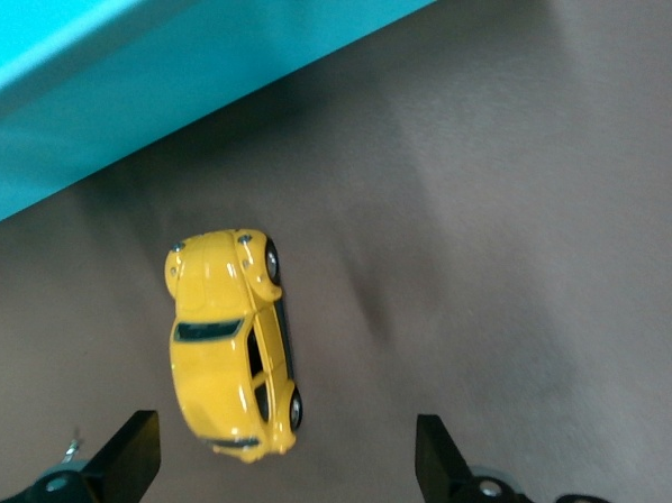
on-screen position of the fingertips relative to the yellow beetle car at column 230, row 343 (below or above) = below
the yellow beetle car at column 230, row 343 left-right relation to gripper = left
